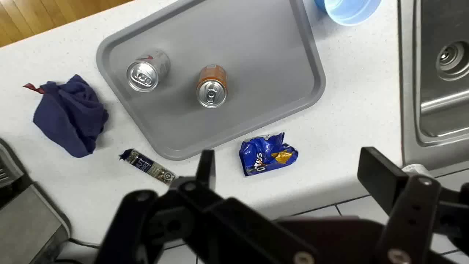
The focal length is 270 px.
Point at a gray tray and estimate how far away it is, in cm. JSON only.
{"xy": [246, 35], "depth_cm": 53.3}
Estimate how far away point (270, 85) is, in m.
0.58
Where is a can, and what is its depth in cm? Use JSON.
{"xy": [148, 70], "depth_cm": 45.0}
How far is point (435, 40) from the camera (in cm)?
60.4
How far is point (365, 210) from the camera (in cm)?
71.6
